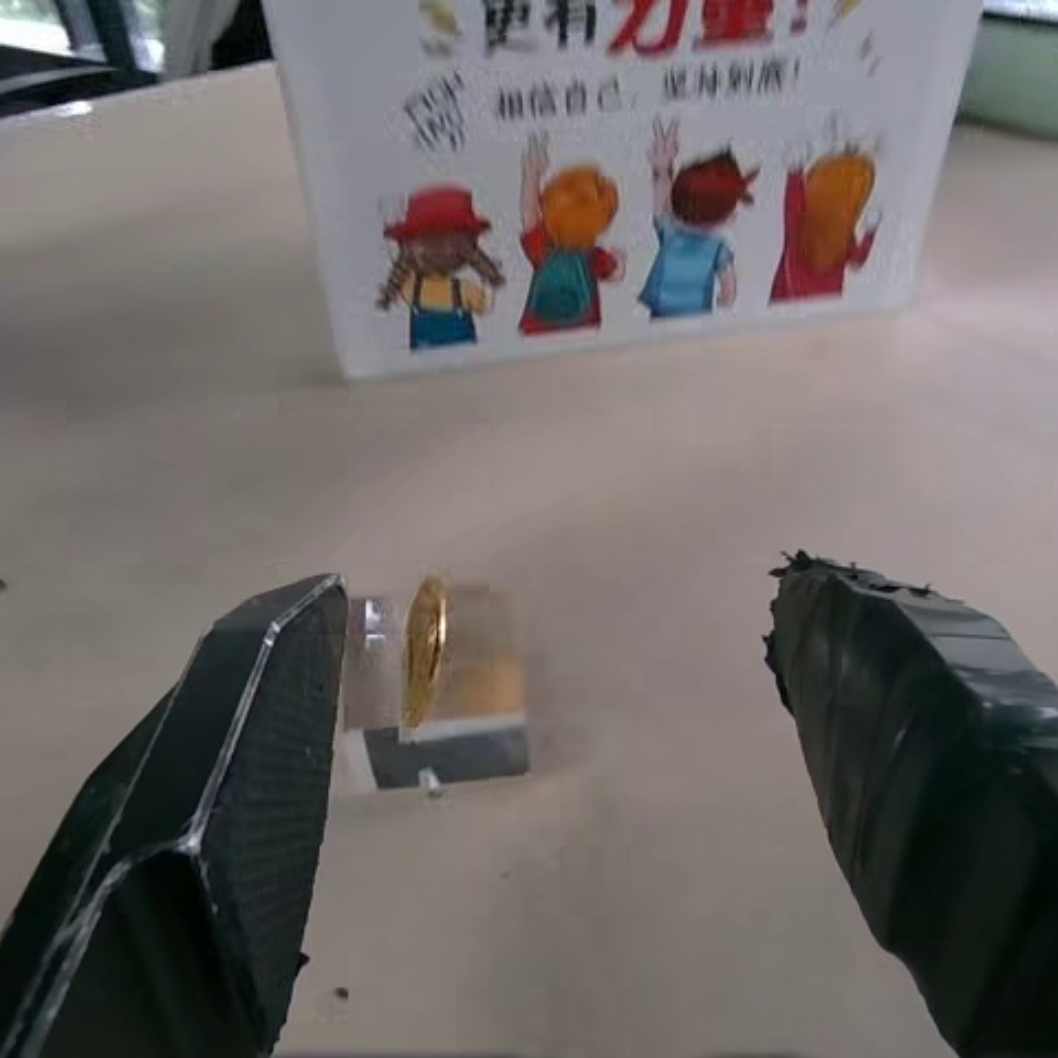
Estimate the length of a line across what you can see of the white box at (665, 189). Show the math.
Physical span ≈ 15.9 cm
Edge pixels: (305, 189), (933, 189)
Apparent span = 933 - 305 = 628 px
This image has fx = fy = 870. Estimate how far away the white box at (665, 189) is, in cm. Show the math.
Depth = focal length * physical span / apparent span = 870 * 15.9 / 628 = 22.0 cm
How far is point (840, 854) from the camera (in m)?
0.084
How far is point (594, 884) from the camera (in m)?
0.130
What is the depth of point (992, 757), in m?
0.063
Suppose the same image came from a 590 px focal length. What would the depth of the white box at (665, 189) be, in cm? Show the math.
Depth = focal length * physical span / apparent span = 590 * 15.9 / 628 = 14.9 cm
